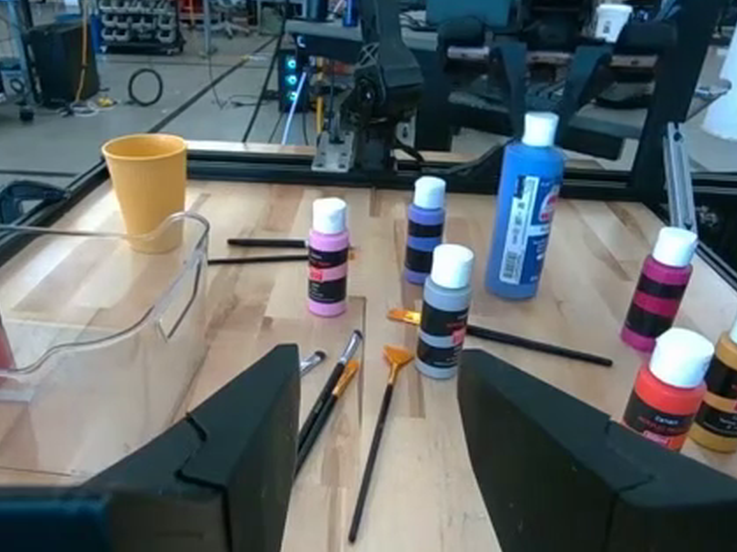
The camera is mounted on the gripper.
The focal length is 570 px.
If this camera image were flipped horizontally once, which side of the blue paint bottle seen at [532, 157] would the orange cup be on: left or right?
right
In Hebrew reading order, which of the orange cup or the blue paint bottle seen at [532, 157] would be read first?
the blue paint bottle
